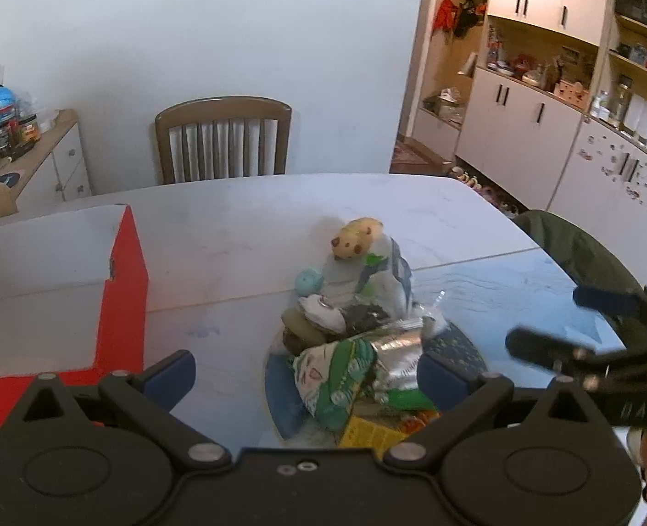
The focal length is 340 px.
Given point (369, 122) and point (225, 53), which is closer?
point (225, 53)

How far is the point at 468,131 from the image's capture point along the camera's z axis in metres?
2.41

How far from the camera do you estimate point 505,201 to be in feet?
7.38

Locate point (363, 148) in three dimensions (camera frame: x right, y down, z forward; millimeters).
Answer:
(175, -498, 1429)

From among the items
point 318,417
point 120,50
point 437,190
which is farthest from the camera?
point 120,50

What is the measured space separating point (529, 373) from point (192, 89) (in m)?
1.21

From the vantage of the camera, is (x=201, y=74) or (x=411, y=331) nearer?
(x=411, y=331)

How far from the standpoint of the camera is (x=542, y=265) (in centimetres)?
53.2

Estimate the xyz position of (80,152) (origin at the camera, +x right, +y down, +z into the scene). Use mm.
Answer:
(-828, -390, 917)

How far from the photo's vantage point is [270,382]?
31.0 cm

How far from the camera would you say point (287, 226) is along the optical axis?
512mm

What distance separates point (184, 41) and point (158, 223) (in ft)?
2.68

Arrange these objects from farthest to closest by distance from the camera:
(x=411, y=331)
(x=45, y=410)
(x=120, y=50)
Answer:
1. (x=120, y=50)
2. (x=411, y=331)
3. (x=45, y=410)

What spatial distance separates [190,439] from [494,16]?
2871 millimetres

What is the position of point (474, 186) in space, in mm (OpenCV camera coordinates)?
(1141, -582, 2375)

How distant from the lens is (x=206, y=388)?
0.966ft

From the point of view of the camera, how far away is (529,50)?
1899 millimetres

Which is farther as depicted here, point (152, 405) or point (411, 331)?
point (411, 331)

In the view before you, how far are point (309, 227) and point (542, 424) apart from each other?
47.0 cm

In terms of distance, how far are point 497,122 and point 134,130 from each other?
229.3 cm

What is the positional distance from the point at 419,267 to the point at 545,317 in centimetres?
21.3

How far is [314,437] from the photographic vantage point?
0.893 ft

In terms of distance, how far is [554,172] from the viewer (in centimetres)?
176.7
